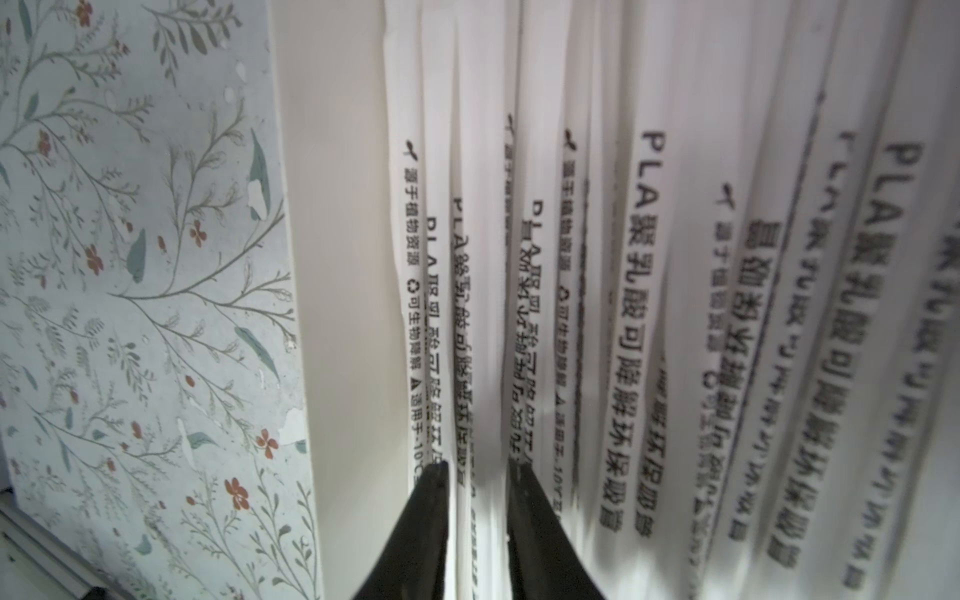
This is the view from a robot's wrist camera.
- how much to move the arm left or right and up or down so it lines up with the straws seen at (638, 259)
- 4.2 centimetres right, 5.7 centimetres up
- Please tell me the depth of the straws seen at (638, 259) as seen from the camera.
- 8.7 centimetres
